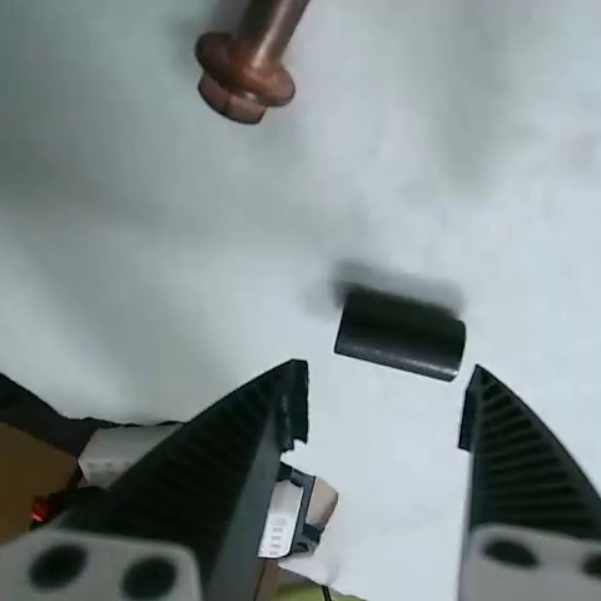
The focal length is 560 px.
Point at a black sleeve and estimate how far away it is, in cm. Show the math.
Position in the image: (400, 333)
Edge pixels: (340, 317), (463, 348)
Span in the image = √((463 − 340)² + (348 − 317)²) = 127 px
True span ≈ 3.5 cm
Distance = focal length × true span ÷ span in the image = 560 × 3.5 ÷ 127 = 15.4 cm
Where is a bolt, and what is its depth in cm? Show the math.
Position in the image: (249, 65)
Edge pixels: (196, 50), (281, 63)
Span in the image = √((281 − 196)² + (63 − 50)²) = 86 px
True span ≈ 1.7 cm
Distance = focal length × true span ÷ span in the image = 560 × 1.7 ÷ 86 = 11.1 cm
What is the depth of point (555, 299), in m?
0.147
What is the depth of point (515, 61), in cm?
10.8
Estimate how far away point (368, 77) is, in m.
0.115
